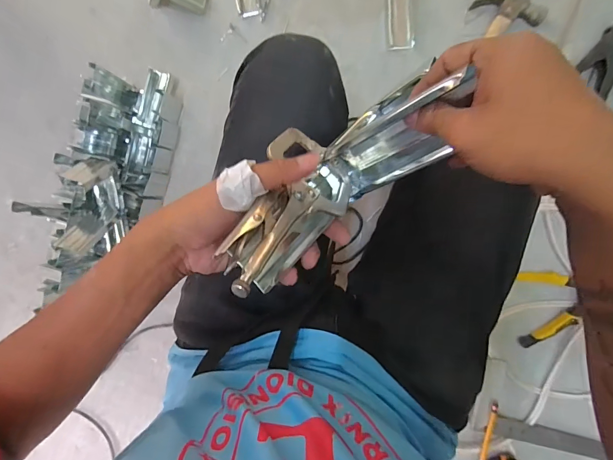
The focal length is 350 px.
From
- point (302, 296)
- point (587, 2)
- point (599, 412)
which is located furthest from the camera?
point (587, 2)

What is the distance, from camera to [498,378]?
67.5 centimetres

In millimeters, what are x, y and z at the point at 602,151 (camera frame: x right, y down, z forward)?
(142, -38, 176)

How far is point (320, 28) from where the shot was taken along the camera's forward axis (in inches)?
27.79

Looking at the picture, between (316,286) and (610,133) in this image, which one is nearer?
(610,133)

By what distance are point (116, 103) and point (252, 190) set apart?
0.618 m

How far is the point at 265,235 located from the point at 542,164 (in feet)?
0.543

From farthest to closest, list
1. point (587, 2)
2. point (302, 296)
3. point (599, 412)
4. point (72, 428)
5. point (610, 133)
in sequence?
point (587, 2), point (72, 428), point (302, 296), point (599, 412), point (610, 133)

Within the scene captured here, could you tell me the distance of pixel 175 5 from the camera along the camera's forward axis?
0.670 metres

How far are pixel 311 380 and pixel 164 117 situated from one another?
1.943ft

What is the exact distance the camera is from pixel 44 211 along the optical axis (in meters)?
0.631

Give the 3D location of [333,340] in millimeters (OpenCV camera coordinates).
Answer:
(26, 114, 366)

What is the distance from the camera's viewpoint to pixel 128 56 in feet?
2.465

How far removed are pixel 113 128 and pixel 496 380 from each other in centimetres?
90.1

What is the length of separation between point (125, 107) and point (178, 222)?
58.7 centimetres

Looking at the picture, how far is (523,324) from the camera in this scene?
26.85 inches

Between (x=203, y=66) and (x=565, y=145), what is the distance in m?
0.707

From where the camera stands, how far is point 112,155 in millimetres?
714

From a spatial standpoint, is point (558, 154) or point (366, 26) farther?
point (366, 26)

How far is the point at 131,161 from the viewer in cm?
69.6

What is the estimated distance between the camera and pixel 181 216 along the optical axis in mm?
252

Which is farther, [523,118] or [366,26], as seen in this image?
[366,26]

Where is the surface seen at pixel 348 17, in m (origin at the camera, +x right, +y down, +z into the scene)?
(0.081, -0.426, 0.696)
